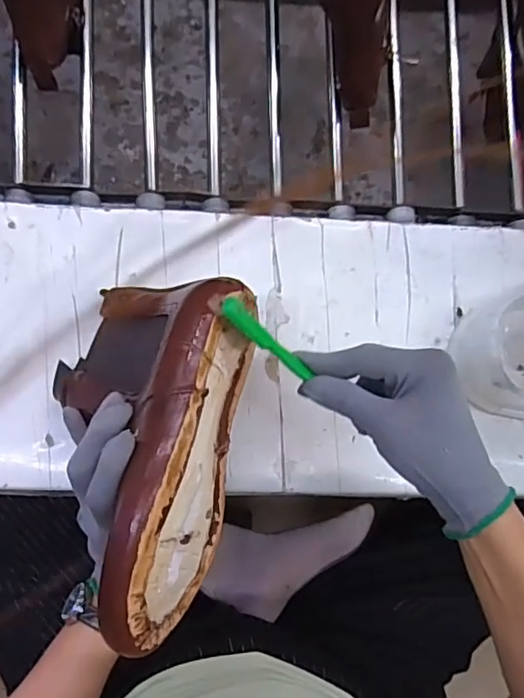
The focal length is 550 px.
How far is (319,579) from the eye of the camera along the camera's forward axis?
0.601 m

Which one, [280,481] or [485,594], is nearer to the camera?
[485,594]

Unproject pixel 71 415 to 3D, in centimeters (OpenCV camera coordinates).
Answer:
(-13.6, 4.8, 37.9)

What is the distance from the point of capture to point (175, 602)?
12.17 inches

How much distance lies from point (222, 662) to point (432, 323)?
32.6cm

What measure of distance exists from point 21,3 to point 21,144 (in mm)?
105

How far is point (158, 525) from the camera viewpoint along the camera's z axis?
285 millimetres

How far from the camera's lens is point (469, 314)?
501 mm

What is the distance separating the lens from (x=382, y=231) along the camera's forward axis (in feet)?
1.650

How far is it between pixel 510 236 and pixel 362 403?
0.267m

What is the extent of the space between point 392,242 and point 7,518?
1.379ft

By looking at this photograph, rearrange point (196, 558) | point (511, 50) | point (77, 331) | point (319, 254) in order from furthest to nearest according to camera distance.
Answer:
point (511, 50), point (319, 254), point (77, 331), point (196, 558)

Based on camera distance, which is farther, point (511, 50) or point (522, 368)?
point (511, 50)

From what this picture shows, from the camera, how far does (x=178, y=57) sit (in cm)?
73.8

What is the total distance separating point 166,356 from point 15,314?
0.174m

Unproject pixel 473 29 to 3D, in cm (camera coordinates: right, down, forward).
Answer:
(26.7, -40.2, 80.0)

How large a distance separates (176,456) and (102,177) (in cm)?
48.3

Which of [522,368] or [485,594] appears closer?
[485,594]

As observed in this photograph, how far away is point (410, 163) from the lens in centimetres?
74.7

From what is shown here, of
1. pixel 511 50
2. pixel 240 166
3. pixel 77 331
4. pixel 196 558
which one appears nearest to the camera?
pixel 196 558

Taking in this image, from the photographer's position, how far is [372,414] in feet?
1.129

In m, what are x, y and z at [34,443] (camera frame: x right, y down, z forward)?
(-0.180, 0.075, 0.418)

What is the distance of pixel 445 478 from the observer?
1.081ft
